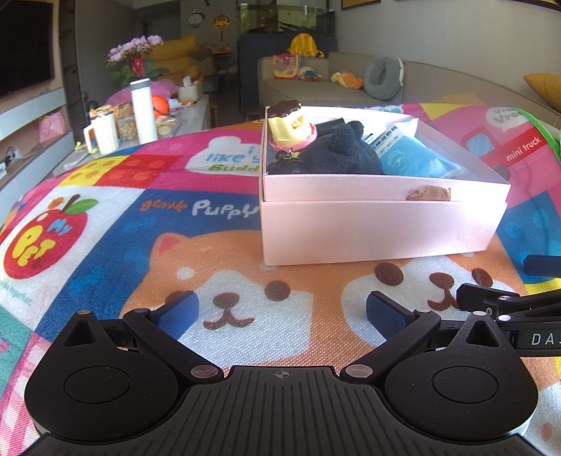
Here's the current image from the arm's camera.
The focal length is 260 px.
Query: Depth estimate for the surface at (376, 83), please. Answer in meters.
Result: It's roughly 1.281 m from the lens.
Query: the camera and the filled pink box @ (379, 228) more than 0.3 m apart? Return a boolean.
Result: false
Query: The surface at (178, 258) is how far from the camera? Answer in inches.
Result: Close to 7.2 in.
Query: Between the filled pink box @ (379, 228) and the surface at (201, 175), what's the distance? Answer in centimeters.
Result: Roughly 21.1 cm.
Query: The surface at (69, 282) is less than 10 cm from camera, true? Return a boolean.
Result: false
